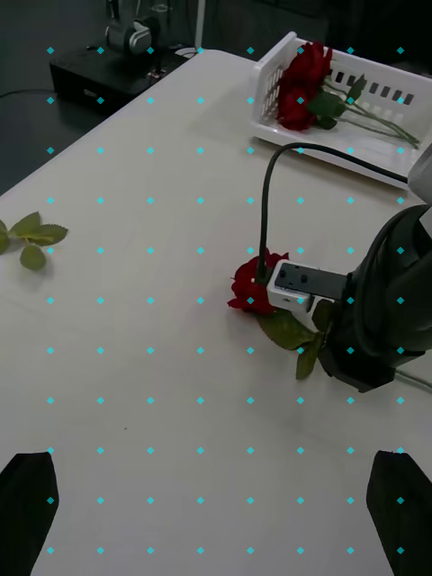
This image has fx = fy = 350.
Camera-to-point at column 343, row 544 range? 0.290 m
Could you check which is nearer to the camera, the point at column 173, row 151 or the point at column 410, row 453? The point at column 410, row 453
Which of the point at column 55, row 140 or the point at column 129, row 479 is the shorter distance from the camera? The point at column 129, row 479
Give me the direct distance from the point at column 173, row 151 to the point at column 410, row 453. 0.551 m
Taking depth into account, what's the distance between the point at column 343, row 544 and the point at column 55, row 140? 2.116 m
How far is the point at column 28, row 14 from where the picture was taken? 2.852 m
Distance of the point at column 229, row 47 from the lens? 2.920 m
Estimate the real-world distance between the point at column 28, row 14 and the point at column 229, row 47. 1.664 m
